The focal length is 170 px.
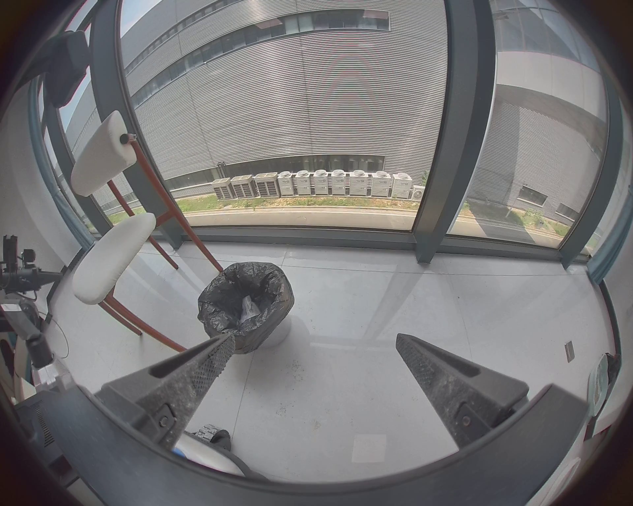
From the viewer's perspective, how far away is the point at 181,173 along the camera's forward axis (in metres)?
0.727

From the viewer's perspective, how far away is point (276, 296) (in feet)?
1.374

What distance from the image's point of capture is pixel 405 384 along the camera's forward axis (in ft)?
1.376

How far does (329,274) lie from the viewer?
0.741m

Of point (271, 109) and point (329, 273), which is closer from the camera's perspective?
point (271, 109)

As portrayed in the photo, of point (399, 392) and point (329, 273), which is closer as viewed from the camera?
point (399, 392)

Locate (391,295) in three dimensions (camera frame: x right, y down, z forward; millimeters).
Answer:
(303, 161, 641)

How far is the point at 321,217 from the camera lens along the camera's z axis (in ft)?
2.759

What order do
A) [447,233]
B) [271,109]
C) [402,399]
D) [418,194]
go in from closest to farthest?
[402,399], [271,109], [418,194], [447,233]

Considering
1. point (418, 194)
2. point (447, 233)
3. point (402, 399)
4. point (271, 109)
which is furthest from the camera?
point (447, 233)

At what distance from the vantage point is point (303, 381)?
465 millimetres

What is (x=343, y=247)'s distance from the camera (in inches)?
33.23

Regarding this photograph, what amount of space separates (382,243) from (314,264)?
1.131 ft

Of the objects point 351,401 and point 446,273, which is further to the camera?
point 446,273

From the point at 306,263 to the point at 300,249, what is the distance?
9.7 cm

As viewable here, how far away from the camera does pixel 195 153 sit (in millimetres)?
641

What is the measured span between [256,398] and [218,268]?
0.594 meters

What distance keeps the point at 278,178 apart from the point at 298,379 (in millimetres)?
784

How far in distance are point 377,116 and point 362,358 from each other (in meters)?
0.824

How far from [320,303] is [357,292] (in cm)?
15.4

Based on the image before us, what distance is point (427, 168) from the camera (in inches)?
22.43

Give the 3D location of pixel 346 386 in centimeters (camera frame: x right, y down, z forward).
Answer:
(9.6, 40.8, 44.2)

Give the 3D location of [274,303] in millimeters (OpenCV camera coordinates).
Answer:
(-101, 120, 406)
